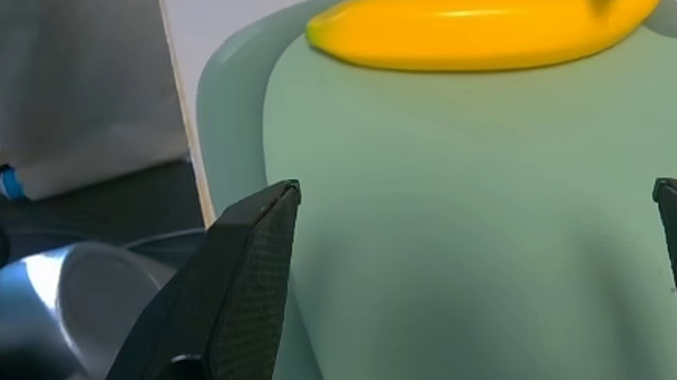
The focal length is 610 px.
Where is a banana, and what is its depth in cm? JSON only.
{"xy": [551, 19], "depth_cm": 24.3}
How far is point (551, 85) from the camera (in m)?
0.252
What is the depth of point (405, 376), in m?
0.169
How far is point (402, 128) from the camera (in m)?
0.240
